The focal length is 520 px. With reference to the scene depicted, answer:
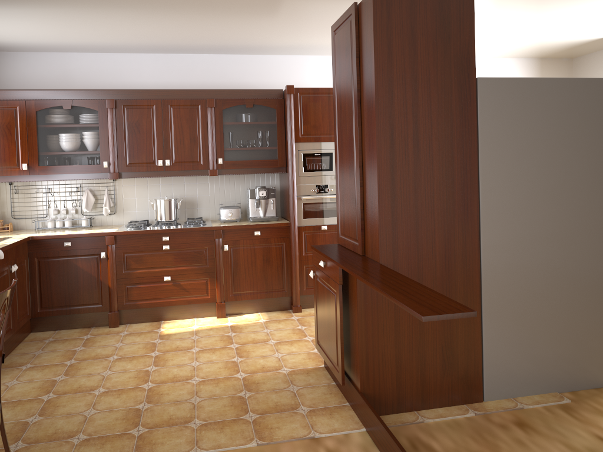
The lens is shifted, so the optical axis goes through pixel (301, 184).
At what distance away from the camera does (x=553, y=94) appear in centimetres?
286

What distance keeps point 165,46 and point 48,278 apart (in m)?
2.25

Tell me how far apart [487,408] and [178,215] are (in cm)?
306

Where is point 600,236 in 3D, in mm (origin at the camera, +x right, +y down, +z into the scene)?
(1688, 297, 2941)

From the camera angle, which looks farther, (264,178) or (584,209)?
(264,178)

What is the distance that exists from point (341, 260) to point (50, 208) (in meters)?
3.28

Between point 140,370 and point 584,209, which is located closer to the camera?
point 584,209

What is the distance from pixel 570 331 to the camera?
2.92 meters

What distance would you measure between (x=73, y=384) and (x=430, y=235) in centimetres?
236

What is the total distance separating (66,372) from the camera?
3.43 meters

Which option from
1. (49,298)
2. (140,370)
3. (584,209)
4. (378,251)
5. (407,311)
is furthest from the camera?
(49,298)

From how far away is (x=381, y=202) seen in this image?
2670 millimetres

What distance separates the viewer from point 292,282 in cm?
469

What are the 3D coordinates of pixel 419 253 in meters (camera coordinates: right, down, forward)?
(0.62, 0.36, 2.72)

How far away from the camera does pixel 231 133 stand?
15.5 feet

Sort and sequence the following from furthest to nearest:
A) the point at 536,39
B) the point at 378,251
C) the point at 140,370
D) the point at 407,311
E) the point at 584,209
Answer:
the point at 536,39
the point at 140,370
the point at 584,209
the point at 378,251
the point at 407,311

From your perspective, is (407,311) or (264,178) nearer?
(407,311)

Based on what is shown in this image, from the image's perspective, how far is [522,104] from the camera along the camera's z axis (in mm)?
2822

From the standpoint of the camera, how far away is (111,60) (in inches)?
194

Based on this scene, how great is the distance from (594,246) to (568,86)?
2.98 ft

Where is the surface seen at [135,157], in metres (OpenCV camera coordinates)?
(-1.45, -0.24, 4.55)

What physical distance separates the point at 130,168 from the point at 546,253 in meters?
3.34

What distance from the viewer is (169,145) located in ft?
15.1
